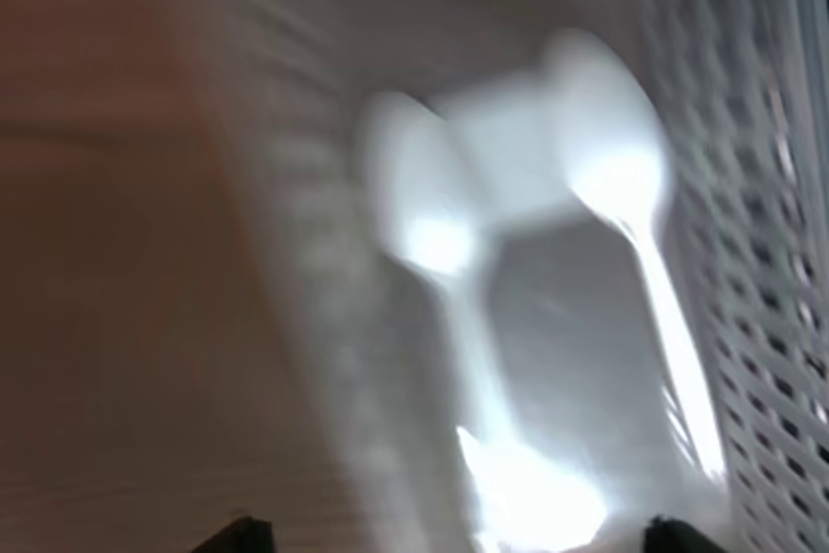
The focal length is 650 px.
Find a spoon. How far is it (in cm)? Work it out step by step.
Pixel: (610, 134)
Edge pixels: (573, 33), (721, 476)
Size in the image = sqrt((721 - 573)**2 + (476 - 33)**2) = 467 px
True size ~ 17.8 cm
Depth = focal length * true size / size in the image = 650 * 17.8 / 467 = 24.8 cm
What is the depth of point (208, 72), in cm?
22.2
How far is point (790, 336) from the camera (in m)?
0.181
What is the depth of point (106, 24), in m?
0.218
